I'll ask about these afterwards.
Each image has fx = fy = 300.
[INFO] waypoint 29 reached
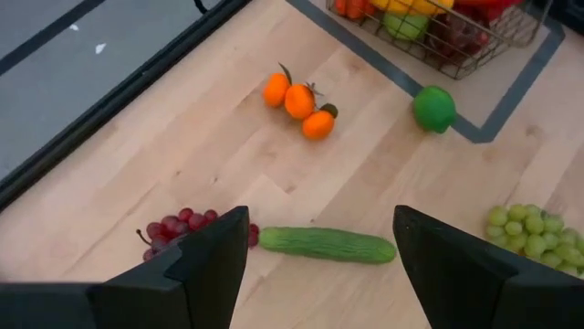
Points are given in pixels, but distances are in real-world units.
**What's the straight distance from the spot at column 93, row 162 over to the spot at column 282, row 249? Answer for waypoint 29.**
0.274 m.

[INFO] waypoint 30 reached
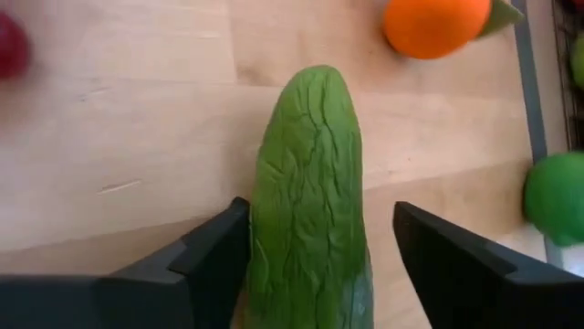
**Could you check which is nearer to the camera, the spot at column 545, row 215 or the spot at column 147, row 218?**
The spot at column 147, row 218.

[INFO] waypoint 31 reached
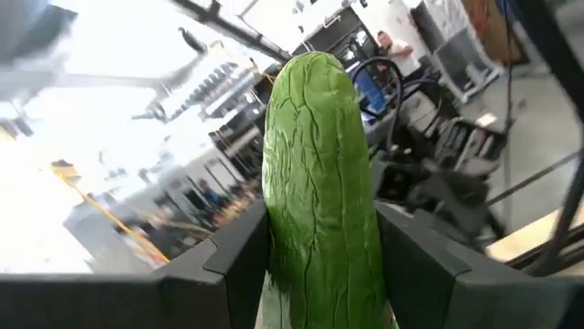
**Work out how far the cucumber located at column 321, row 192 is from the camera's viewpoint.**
0.086 m.

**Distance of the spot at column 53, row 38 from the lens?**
1.695 m.

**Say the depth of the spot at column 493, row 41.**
3.756 m.

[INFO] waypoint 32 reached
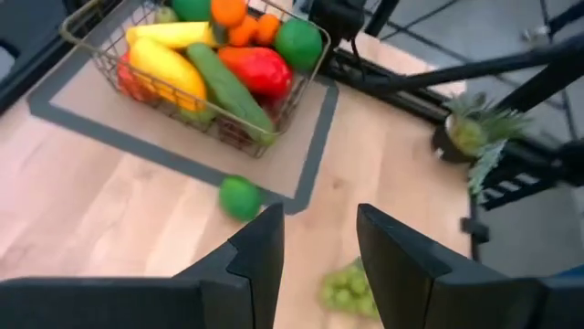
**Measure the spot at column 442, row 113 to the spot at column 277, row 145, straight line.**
0.363 m.

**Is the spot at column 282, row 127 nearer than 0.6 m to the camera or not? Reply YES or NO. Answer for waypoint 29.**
YES.

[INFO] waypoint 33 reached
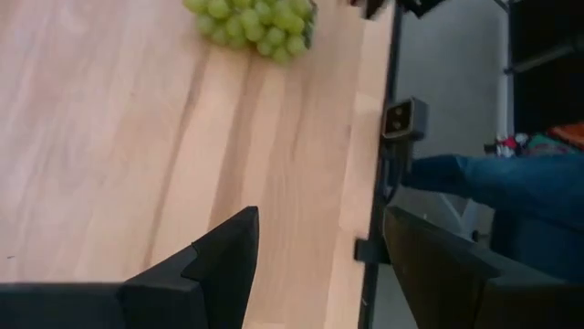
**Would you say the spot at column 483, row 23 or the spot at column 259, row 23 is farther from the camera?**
The spot at column 483, row 23.

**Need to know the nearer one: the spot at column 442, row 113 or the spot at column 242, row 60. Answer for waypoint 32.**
The spot at column 242, row 60.

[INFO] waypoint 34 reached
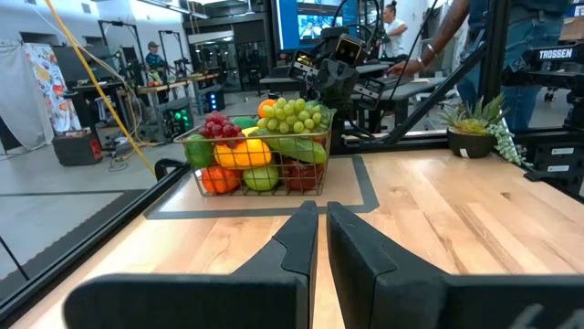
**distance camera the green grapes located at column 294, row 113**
0.514 m.

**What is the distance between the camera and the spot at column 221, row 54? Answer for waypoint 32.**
0.406 m.

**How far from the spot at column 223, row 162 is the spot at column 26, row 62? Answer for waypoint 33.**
0.172 m.

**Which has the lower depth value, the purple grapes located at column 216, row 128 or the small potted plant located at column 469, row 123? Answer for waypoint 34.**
The purple grapes.

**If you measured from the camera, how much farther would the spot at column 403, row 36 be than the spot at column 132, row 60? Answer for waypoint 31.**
1.079 m.

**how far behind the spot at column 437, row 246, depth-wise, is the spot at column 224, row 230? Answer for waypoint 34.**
0.084 m.

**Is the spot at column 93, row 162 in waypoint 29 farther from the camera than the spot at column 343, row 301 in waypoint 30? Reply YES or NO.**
YES.

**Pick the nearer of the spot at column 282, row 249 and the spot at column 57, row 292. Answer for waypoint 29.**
The spot at column 57, row 292.

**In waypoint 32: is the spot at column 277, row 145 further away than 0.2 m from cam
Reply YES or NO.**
YES.

